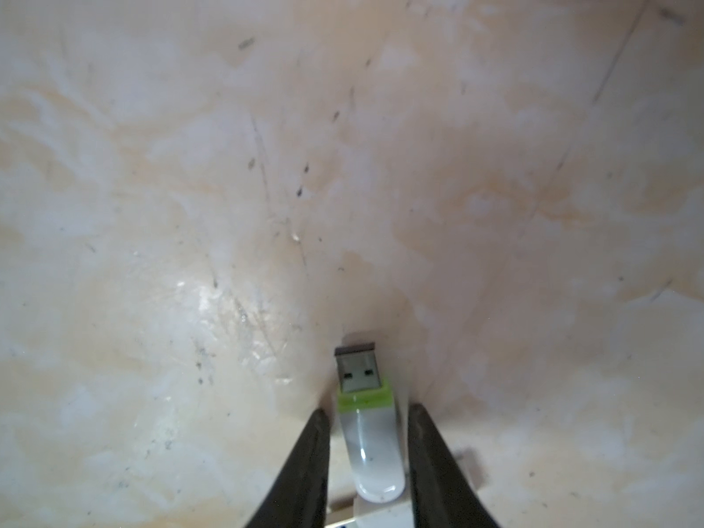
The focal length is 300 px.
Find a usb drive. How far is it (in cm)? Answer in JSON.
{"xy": [364, 397], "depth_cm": 8.8}
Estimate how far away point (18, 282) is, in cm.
8.1
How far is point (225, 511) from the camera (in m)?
0.11
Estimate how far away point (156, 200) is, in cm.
7.5
